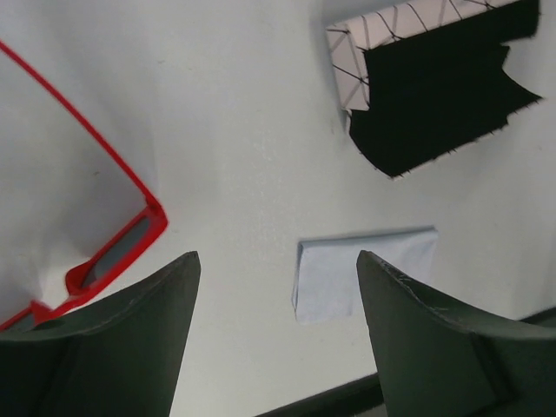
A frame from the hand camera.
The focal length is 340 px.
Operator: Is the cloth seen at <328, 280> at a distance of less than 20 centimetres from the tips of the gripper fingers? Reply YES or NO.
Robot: YES
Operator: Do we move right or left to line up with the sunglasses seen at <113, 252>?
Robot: left
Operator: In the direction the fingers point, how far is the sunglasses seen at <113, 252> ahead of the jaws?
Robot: 2.3 centimetres
